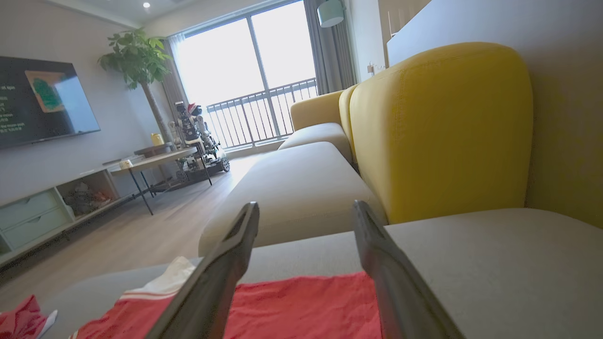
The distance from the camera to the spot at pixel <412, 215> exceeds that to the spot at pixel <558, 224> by 8.3 inches.
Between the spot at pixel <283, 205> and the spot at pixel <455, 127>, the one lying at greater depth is the spot at pixel <283, 205>.
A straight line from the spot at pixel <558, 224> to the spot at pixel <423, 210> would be 8.9 inches long.
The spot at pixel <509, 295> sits 9.6 inches from the camera.
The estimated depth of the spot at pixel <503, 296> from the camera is 9.6 inches.
